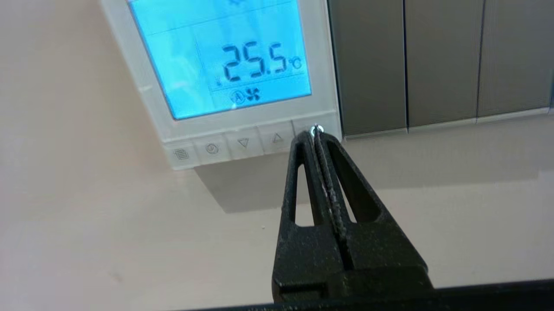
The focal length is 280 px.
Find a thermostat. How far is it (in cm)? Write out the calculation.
Position in the image: (230, 57)
Endpoints: (136, 85), (333, 63)
Size in the image = √((333 - 136)² + (85 - 63)²) = 198 px
Real size ≈ 8.3 cm
Depth = focal length × real size / size in the image = 280 × 8.3 / 198 = 11.7 cm
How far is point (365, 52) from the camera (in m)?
0.111
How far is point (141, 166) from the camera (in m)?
0.157
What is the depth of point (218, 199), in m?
0.165
